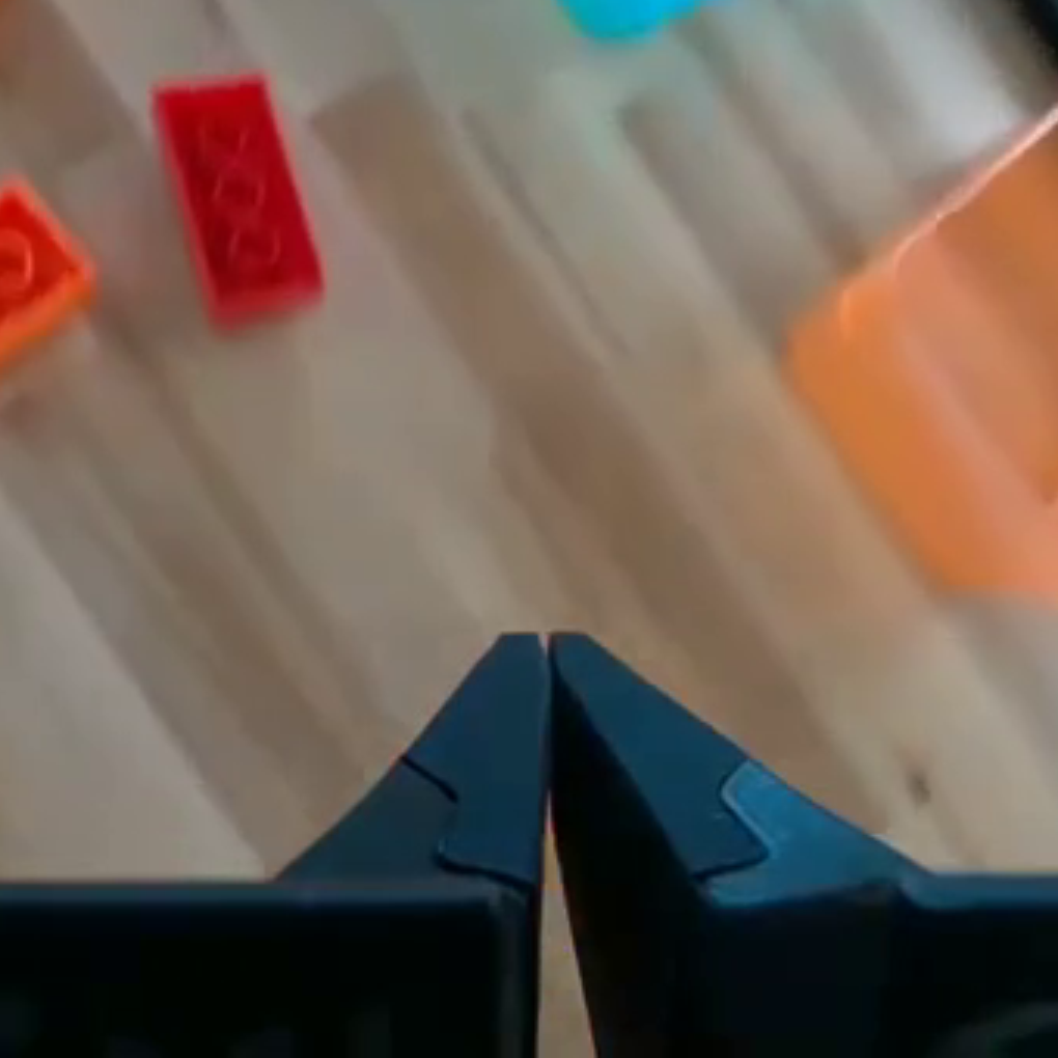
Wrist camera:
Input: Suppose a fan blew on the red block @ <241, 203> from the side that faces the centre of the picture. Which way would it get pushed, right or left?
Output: left
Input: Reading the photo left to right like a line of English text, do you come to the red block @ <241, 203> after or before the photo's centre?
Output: before
